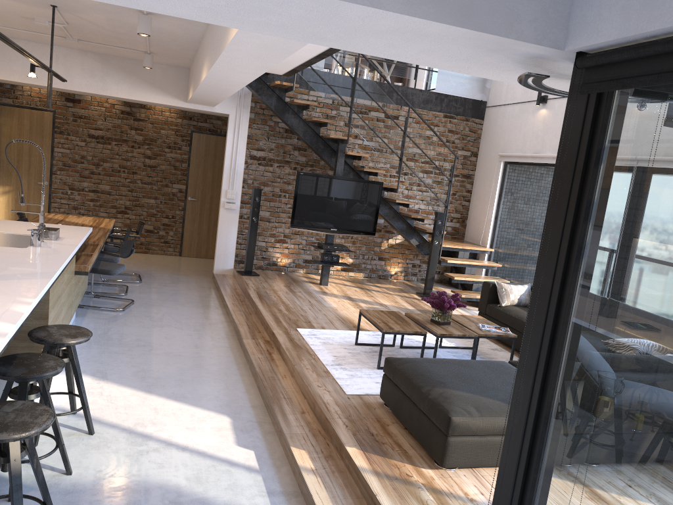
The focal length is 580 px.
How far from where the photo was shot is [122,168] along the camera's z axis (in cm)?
943

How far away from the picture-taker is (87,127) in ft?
30.1

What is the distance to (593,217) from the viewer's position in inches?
72.6

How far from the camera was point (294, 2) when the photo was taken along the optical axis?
1645 mm

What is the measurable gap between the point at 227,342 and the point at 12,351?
2.28 m

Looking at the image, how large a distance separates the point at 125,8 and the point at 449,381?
3.86 m

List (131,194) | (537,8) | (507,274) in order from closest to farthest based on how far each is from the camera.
(537,8) < (507,274) < (131,194)

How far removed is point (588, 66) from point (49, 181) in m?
9.12

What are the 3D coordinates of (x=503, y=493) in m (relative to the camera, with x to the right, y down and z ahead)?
(0.61, 0.84, 2.11)

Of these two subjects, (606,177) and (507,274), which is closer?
(606,177)

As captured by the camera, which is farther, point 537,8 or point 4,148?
point 4,148

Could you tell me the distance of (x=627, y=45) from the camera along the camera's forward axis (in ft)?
5.33

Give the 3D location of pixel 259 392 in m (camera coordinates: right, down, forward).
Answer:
(-0.60, 1.03, 4.59)

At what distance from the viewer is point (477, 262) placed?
8413 millimetres

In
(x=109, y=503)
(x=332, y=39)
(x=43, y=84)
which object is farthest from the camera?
(x=43, y=84)

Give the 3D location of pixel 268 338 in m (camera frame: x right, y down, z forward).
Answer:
(-0.66, 0.76, 5.68)

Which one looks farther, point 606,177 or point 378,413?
point 378,413

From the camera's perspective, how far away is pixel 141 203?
31.6 ft

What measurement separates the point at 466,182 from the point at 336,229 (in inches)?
106

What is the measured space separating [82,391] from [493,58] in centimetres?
301

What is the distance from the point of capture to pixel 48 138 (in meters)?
9.03

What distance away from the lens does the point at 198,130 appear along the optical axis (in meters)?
9.66

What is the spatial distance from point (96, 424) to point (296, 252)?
17.0 ft
